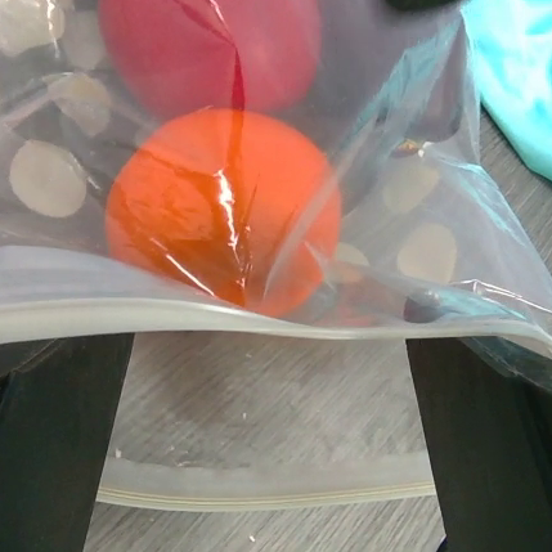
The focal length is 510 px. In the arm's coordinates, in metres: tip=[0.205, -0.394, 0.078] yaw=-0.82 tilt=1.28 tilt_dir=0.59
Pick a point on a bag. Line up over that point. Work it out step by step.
Bag: pixel (185, 165)
Spot straight below the gripper: (197, 334)
Gap right in the picture ≈ -0.028 m
Gap up in the picture ≈ 0.039 m
Picture right, in the arm's axes = (cos(yaw), sin(yaw)) = (cos(-0.82), sin(-0.82)) = (0.682, -0.731)
Picture up, in the arm's axes = (-sin(yaw), cos(yaw)) = (0.731, 0.682)
Move = gap right · picture right + gap up · picture up = -0.028 · (0.682, -0.731) + 0.039 · (0.731, 0.682) = (0.009, 0.047) m
Goal = tip + move = (0.205, -0.394) + (0.009, 0.047) = (0.214, -0.347) m
Distance to move = √(0.009² + 0.047²) = 0.048 m
Already lined up (within 0.02 m)? 0.048 ≥ 0.02, so no
